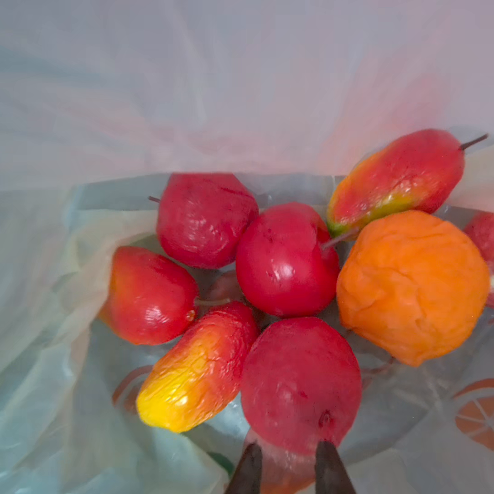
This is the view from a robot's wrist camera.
**Question:** To put a marker next to the red fruit near column 288, row 272 on the side farthest from the orange fruit near column 413, row 286, should it go on the right or left of the red fruit near column 288, row 272 in the photo?
A) right B) left
**Answer:** B)

**Question:** After swapping the positions of the orange fruit near column 413, row 286 and the red fruit near column 288, row 272 in an editor, which side of the orange fruit near column 413, row 286 is the red fruit near column 288, row 272 on, right or left?
A) right B) left
**Answer:** A)

